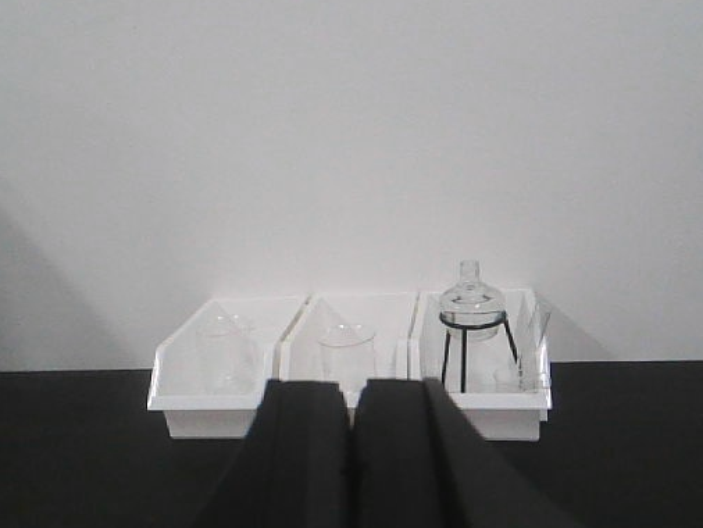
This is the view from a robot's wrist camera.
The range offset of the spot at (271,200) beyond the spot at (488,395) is twenty-one centimetres.
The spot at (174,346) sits eighty-nine centimetres from the camera.
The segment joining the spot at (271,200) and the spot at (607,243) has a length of forty-six centimetres.
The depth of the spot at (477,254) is ninety-five centimetres.
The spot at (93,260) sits one hundred five centimetres from the camera.
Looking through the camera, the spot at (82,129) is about ninety-nine centimetres away.
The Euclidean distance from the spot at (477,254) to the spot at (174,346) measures forty-three centimetres.
